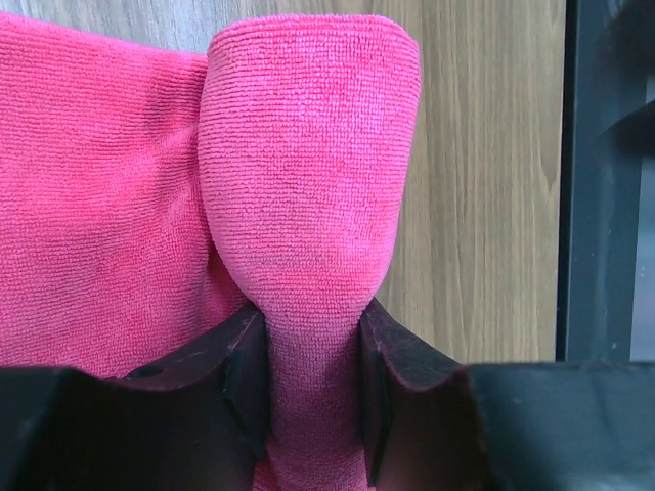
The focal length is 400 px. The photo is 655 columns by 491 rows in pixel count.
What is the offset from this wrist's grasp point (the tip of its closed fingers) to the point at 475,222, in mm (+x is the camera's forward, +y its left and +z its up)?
(79, -89, 33)

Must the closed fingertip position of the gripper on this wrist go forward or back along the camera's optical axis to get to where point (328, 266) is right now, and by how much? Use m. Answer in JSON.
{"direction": "back", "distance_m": 0.040}

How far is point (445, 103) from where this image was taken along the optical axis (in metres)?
0.20

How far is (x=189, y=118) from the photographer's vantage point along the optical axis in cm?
13.0

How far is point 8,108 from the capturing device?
10.1 centimetres

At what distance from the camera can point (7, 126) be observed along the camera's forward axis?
10.2 cm

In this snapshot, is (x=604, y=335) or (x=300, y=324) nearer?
(x=300, y=324)

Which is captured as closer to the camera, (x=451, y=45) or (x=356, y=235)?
(x=356, y=235)

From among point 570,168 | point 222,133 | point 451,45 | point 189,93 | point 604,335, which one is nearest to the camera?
point 222,133

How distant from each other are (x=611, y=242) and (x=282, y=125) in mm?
351

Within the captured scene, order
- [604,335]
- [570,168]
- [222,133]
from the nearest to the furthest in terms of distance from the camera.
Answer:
[222,133] → [570,168] → [604,335]

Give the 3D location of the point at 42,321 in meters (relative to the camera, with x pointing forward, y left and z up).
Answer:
(0.108, 0.079, -0.019)

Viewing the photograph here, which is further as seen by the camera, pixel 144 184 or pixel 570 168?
pixel 570 168

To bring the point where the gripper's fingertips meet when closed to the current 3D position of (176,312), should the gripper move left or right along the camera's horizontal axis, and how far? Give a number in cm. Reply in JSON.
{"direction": "left", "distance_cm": 4.4}

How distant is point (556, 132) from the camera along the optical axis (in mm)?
274

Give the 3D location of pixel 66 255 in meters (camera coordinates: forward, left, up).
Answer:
(0.109, 0.072, -0.001)

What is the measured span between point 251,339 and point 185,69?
3.47 inches

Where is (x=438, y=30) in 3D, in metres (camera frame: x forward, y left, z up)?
(0.196, -0.053, 0.109)

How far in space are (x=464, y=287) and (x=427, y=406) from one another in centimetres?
19.4

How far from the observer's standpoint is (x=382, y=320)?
106mm

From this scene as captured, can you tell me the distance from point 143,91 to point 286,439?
115 mm

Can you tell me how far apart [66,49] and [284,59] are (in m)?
0.06

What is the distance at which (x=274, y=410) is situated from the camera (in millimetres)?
123

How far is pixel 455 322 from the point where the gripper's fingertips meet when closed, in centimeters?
11.2

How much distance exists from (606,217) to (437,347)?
0.22 meters

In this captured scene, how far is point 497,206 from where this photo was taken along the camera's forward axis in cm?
24.1

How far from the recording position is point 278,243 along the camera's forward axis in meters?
0.11
